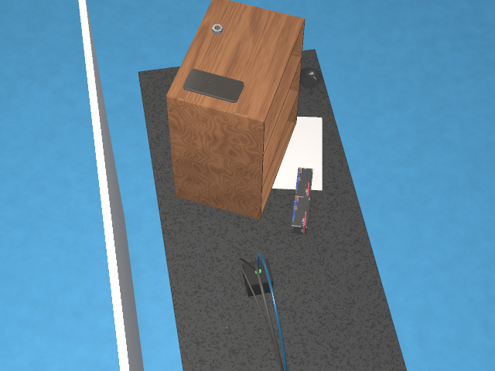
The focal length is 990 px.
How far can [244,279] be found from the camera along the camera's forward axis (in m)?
2.816

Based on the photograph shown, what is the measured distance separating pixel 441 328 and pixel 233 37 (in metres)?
1.569

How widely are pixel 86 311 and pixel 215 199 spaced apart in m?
1.054

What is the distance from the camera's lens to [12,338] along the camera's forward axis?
3.669 m

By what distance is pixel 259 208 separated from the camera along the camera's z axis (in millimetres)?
2886

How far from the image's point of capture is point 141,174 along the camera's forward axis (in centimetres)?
408.8

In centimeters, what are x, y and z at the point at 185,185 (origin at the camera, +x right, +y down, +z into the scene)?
(-18.3, -0.1, 291.2)

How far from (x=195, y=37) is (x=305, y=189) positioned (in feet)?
1.888

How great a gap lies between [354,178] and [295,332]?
4.773 ft

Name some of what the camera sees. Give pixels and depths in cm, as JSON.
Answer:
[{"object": "bowl", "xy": [310, 77], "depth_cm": 324.2}]

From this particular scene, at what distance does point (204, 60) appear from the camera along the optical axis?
2.660m

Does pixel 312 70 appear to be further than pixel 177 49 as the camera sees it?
No

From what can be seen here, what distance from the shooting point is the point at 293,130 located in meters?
3.121

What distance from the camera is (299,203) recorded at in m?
2.922

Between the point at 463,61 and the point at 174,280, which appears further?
the point at 463,61

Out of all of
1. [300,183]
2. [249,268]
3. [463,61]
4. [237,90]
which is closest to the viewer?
[237,90]

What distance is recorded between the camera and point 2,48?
446.8cm

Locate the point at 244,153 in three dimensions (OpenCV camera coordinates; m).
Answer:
(-0.009, -0.087, 2.686)
